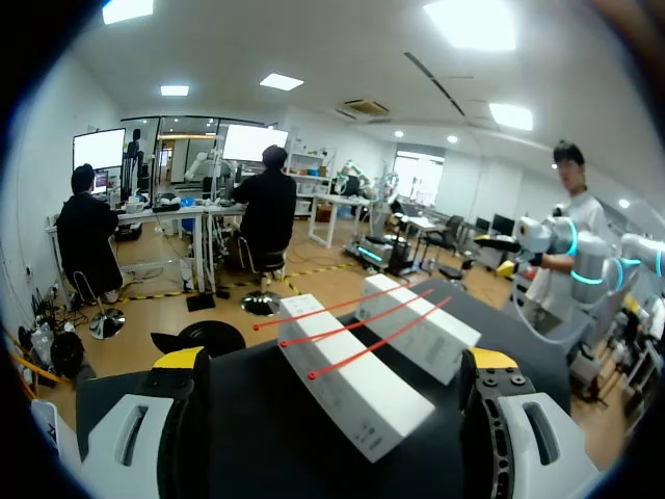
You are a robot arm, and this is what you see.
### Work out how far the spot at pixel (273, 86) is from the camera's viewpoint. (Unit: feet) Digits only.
9.3

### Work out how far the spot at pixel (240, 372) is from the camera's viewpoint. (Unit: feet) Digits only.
1.0

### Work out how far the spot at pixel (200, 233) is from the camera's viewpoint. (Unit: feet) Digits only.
4.9

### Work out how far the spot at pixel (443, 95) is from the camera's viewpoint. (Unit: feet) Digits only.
7.0

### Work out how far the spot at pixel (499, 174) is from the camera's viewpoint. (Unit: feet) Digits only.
12.0

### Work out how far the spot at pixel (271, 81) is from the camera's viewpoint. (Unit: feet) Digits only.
8.6

